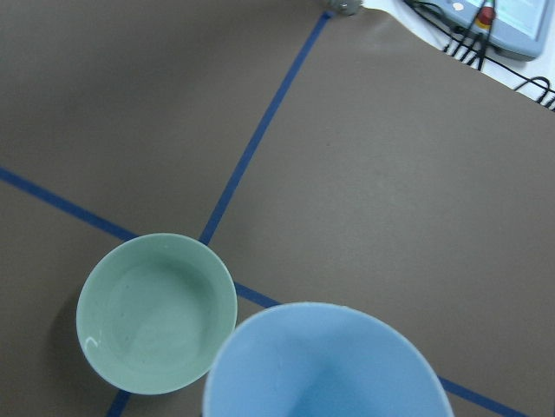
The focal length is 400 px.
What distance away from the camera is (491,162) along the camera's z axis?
49.2cm

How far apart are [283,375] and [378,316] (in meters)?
0.24

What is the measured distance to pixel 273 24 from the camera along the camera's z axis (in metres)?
0.49

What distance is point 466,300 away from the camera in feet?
1.38

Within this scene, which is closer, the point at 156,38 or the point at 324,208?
the point at 324,208

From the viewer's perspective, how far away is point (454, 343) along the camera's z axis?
1.315 feet

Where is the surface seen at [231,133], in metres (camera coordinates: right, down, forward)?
(-0.049, -0.079, 0.429)

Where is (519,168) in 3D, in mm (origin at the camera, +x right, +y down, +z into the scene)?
(302, -47, 498)

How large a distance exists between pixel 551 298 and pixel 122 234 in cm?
46.1

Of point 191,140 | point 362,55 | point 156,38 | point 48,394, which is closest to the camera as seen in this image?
point 48,394

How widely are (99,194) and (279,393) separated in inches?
10.91

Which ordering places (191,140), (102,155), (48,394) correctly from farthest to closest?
(191,140)
(102,155)
(48,394)

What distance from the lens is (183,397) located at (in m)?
0.33

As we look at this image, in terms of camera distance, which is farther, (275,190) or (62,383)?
(275,190)

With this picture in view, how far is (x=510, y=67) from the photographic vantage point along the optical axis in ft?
2.27

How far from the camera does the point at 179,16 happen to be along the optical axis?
46.5 centimetres

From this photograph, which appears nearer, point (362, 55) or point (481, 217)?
point (481, 217)

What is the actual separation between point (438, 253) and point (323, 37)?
0.29 m

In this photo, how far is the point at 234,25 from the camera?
1.567 ft

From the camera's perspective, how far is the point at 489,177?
1.584 feet

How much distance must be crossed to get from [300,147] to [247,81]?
0.10m

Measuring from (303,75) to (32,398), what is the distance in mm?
413

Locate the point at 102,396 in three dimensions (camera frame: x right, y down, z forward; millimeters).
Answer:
(-141, 153, 322)
